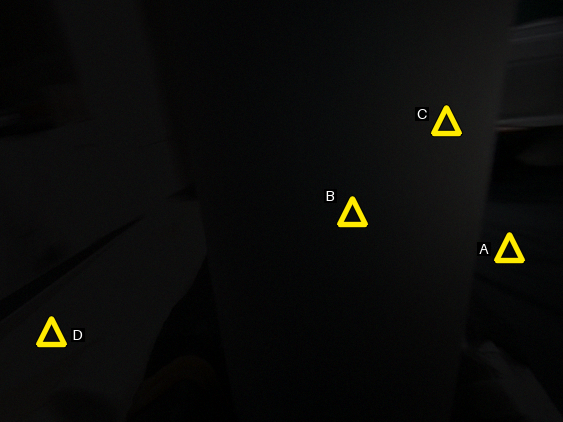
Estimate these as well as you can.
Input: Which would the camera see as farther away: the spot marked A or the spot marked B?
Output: spot marked A
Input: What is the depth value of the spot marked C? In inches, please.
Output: 1.7
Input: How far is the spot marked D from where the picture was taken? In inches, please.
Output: 13.5
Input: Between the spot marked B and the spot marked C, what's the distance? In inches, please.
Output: 0.6
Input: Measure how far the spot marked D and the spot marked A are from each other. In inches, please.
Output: 19.2
